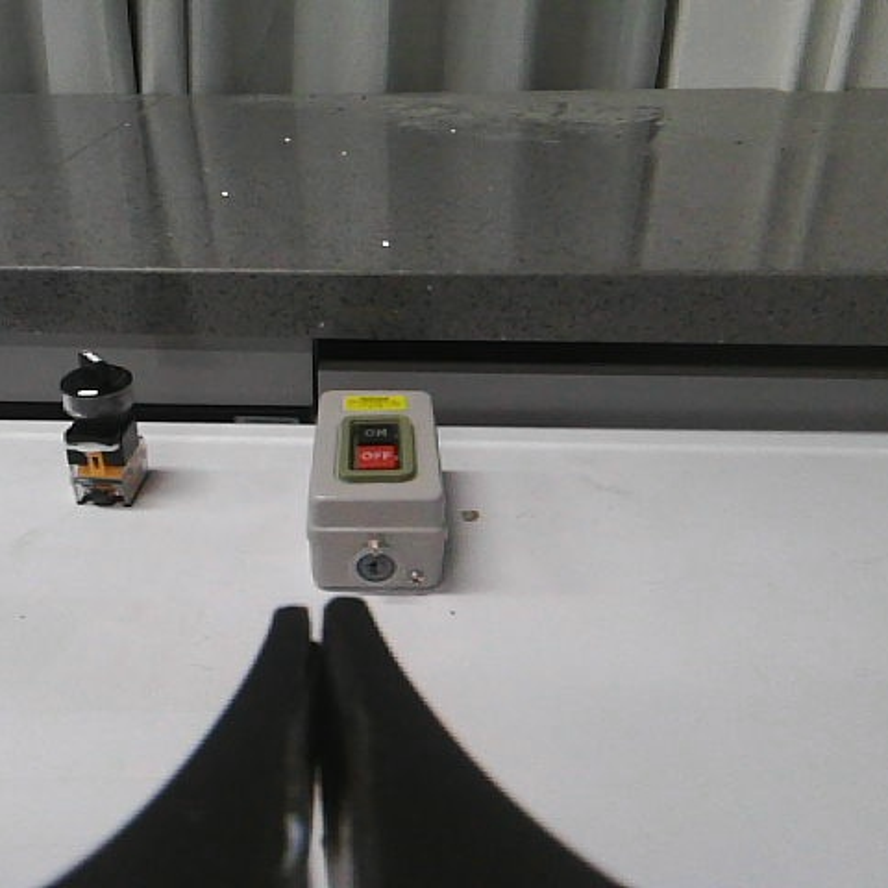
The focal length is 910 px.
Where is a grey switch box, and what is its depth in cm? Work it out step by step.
Position in the image: (374, 494)
Opposite edges: (309, 490), (443, 490)
Apparent size = 443 - 309 = 134 px
True size ≈ 5.5 cm
Depth = focal length · true size / apparent size = 910 · 5.5 / 134 = 37.4 cm
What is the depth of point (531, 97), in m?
0.927
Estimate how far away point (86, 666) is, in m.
0.358
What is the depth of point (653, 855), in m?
0.280
